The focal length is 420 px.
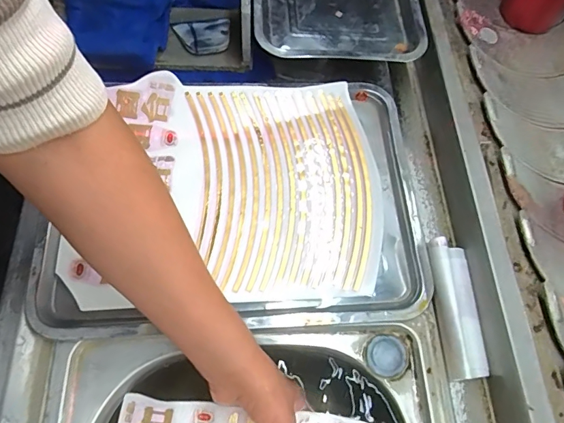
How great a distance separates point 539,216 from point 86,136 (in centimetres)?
43.2

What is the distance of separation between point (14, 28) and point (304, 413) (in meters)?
0.36

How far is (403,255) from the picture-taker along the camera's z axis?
1.439 feet

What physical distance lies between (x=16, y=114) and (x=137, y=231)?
9.6 centimetres

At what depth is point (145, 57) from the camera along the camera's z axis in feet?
1.65

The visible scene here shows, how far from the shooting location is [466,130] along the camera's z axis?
1.570 ft

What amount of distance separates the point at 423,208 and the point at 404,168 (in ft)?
0.20

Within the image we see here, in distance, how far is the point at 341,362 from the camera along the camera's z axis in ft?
1.32

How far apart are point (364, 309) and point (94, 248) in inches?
9.70

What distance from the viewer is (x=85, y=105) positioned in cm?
25.5

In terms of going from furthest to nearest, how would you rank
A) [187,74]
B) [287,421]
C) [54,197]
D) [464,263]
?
[187,74] > [464,263] > [287,421] > [54,197]

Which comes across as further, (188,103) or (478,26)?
(478,26)

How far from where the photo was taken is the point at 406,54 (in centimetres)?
48.5

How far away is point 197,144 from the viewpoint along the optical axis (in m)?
0.47

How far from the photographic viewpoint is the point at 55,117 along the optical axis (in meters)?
0.24

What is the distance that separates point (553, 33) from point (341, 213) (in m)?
0.39

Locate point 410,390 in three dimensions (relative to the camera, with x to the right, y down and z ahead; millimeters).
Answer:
(119, 166, 391)

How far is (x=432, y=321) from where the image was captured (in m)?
0.42

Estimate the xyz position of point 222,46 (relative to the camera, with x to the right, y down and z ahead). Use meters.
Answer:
(-0.074, -0.205, 0.521)

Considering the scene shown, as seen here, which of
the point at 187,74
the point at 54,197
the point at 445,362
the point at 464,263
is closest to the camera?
the point at 54,197

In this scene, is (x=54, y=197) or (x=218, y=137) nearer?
(x=54, y=197)

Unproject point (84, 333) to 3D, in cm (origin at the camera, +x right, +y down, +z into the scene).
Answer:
(-17.8, 11.0, 38.2)

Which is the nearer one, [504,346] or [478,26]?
[504,346]
